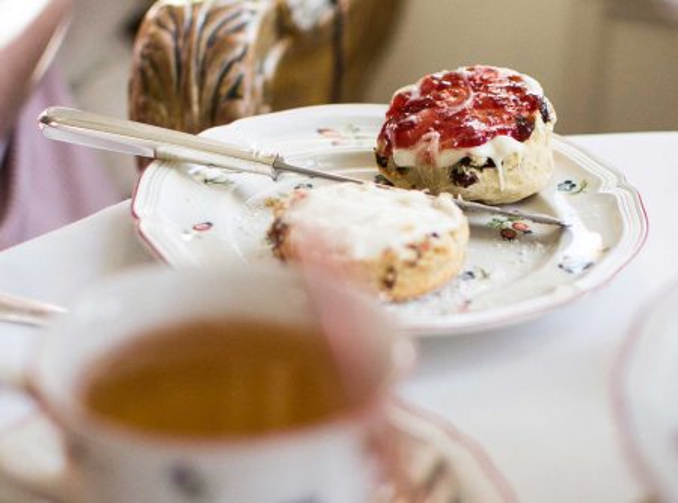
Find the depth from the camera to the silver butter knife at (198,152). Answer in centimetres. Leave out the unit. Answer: 54.0
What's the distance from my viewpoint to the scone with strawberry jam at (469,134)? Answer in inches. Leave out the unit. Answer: 21.1
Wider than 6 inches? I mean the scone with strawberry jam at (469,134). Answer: No
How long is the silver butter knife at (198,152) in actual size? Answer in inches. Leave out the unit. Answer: 7.9
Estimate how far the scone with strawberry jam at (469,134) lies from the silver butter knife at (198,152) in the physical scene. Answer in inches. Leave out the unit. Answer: 4.0
